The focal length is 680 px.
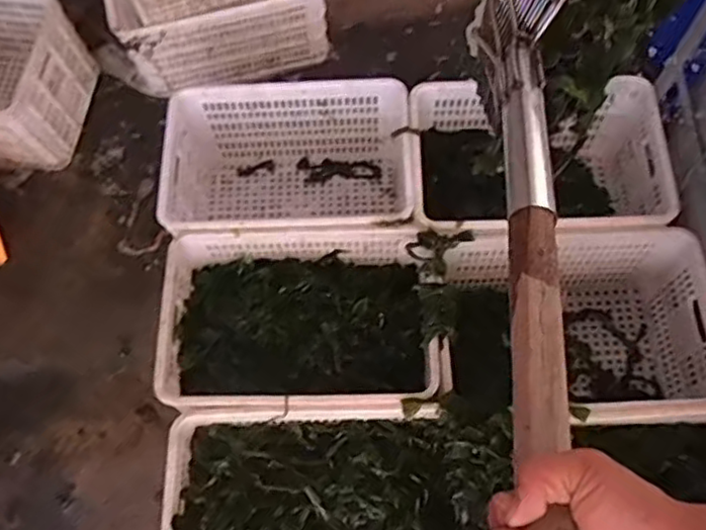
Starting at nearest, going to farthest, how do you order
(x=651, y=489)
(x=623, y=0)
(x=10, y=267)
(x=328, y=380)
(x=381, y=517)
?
(x=651, y=489) < (x=623, y=0) < (x=381, y=517) < (x=328, y=380) < (x=10, y=267)

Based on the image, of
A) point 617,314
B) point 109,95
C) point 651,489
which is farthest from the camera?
point 109,95

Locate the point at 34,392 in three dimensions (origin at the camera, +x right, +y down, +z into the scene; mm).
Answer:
(-727, 292, 1557)

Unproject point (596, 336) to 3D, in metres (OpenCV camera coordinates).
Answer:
(0.550, 0.161, 1.541)

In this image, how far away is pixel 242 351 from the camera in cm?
133.3

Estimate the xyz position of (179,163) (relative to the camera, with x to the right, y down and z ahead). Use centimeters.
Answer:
(-39.5, -23.2, 155.3)

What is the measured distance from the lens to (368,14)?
2024 mm

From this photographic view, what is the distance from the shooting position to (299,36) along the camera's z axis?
1.82m

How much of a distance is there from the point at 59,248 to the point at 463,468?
1175 mm

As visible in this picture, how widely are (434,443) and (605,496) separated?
91.0 cm

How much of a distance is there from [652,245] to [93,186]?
52.87 inches

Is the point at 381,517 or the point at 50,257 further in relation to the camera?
the point at 50,257

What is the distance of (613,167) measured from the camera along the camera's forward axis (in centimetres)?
165.9

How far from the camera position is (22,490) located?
1.46 meters

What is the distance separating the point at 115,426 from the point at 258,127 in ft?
2.52

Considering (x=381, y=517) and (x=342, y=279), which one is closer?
(x=381, y=517)

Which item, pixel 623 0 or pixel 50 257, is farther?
pixel 50 257

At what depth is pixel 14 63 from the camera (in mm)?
1959

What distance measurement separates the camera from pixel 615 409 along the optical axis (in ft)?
4.03

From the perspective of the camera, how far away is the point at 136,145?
181.5 cm

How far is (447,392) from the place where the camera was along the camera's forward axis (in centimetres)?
124.7

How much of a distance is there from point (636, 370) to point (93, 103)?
1.54 metres

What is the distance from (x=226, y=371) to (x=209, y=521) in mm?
281
